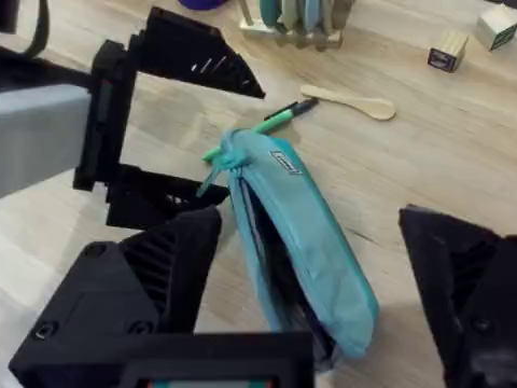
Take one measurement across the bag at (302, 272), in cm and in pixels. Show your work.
Real size: about 21.5 cm
Opposite edges: (226, 133), (348, 355)
Size in pixels = sqrt((348 - 226)^2 + (355 - 133)^2) = 253 px
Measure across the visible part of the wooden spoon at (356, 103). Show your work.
Real size: about 11.0 cm
Opposite edges: (300, 89), (394, 113)
Size in pixels = sqrt((394 - 300)^2 + (113 - 89)^2) = 97 px
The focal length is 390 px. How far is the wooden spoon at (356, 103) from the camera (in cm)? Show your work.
Distance = focal length * real size / size in pixels = 390 * 11.0 / 97 = 44.2 cm
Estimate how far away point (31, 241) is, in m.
0.448
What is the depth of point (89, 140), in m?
0.277
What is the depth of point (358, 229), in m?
0.398
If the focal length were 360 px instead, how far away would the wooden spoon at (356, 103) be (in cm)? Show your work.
Distance = focal length * real size / size in pixels = 360 * 11.0 / 97 = 40.8 cm
